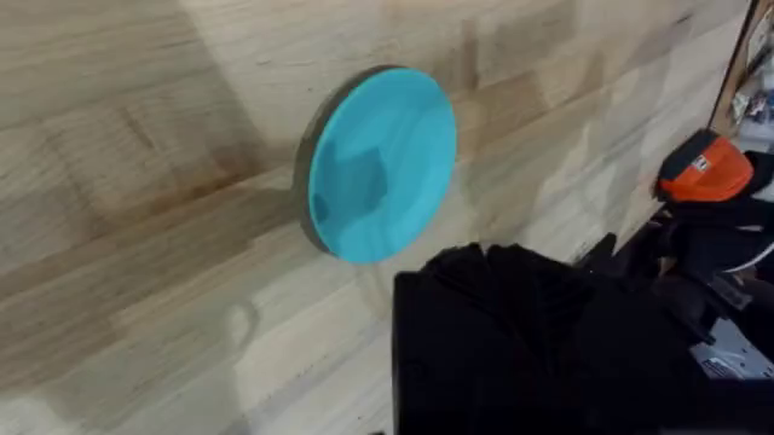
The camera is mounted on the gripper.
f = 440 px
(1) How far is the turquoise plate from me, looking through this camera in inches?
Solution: 10.0 inches
